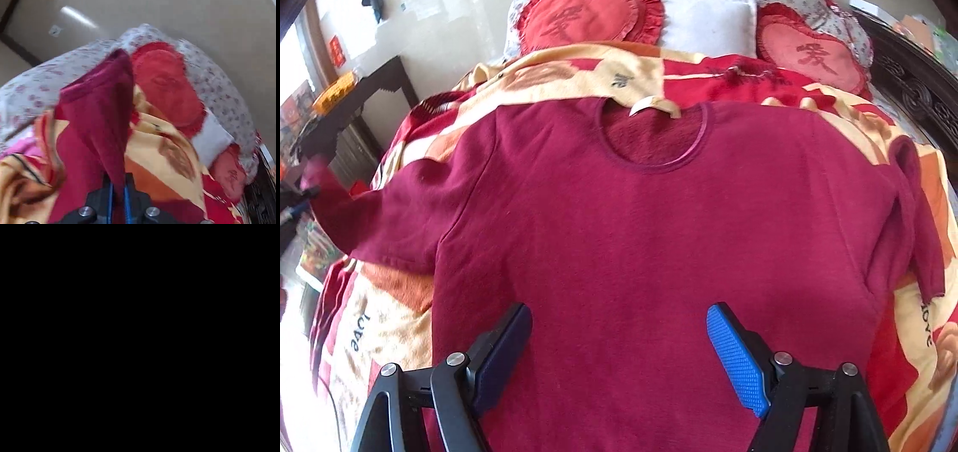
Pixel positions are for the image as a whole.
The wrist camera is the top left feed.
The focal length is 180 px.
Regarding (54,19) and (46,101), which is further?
(54,19)

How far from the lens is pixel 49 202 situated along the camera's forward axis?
17.9cm

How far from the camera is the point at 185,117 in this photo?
0.74 metres

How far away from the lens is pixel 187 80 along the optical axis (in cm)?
78.9

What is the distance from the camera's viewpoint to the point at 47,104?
344 mm

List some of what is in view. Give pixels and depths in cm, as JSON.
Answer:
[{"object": "bedding", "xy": [31, 91], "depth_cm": 34.1}]

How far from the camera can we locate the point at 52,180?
0.643 feet

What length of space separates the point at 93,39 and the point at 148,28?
48.4cm

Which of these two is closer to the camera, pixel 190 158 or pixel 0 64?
pixel 190 158

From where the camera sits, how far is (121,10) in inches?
40.61

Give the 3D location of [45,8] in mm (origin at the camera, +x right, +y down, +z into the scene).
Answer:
(-667, -823, 1033)

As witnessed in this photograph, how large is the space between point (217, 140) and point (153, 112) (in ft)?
1.78

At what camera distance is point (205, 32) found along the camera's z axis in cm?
103.3

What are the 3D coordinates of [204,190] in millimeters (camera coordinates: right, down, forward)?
(236, 256, 523)

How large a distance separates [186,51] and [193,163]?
59.3 centimetres

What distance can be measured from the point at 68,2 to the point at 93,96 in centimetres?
129.9

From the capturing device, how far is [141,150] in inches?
14.67

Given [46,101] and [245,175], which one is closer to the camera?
[46,101]
